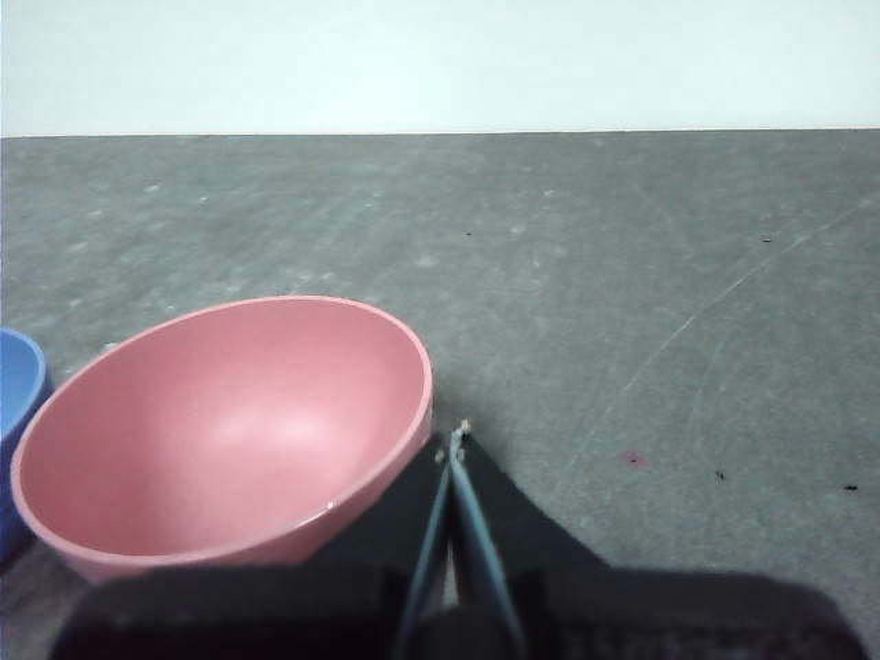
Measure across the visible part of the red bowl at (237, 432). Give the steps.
Actual span ≈ 14.5 cm
Opposite edges: (15, 454), (430, 416)
Span in pixels = √((430 − 15)² + (454 − 416)²) = 417 px
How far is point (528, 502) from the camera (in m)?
0.099
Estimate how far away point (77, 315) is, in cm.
45.0
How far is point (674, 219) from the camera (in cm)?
51.0
